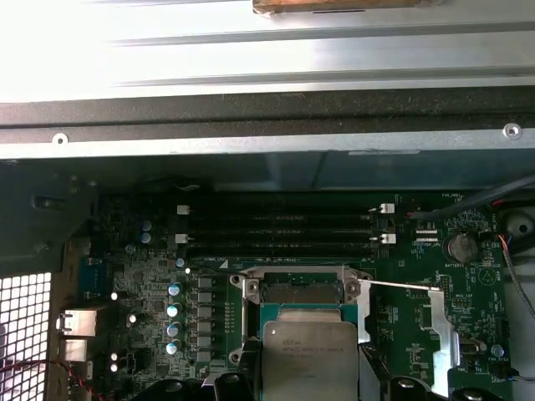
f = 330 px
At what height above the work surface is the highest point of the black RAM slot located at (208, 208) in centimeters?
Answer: around 2.1 centimetres
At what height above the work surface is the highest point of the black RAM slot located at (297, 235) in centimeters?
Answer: around 2.3 centimetres
